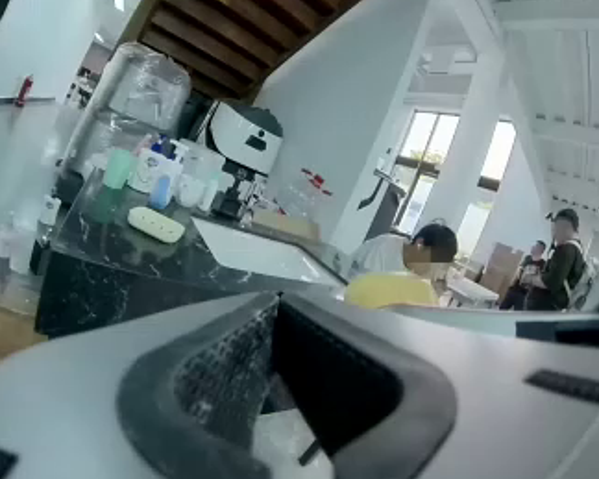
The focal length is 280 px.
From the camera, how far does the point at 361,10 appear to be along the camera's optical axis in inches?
64.56

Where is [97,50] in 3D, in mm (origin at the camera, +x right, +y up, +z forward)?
(-3175, 2749, 2993)

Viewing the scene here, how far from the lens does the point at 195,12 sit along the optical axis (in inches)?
64.44

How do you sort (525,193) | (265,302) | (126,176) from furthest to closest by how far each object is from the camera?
(525,193) > (126,176) > (265,302)

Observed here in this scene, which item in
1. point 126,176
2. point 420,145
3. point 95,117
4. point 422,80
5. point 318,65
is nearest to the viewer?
point 126,176

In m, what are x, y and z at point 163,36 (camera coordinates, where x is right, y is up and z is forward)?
(-1.235, 1.777, 1.879)

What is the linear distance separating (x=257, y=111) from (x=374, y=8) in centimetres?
119.2

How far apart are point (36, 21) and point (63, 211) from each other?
2486mm

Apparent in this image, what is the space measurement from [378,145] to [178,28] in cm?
197.6

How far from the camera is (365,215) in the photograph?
1975 mm

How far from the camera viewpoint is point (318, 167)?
67.34 inches

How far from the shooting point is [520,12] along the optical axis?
1.25 metres

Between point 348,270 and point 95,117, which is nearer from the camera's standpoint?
point 348,270

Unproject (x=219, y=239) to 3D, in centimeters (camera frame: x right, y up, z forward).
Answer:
(-19.5, -0.4, 67.3)

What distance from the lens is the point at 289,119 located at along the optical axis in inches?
78.81

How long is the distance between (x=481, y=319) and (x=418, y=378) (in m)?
0.05

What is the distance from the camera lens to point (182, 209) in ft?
2.35

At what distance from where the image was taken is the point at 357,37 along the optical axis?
164.0 centimetres

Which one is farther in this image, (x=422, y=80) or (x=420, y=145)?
(x=420, y=145)

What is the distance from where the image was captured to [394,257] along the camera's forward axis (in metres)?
1.34

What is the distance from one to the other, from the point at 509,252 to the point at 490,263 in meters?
0.38

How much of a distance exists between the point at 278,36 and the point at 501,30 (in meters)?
1.83

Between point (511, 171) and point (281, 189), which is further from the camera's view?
point (511, 171)
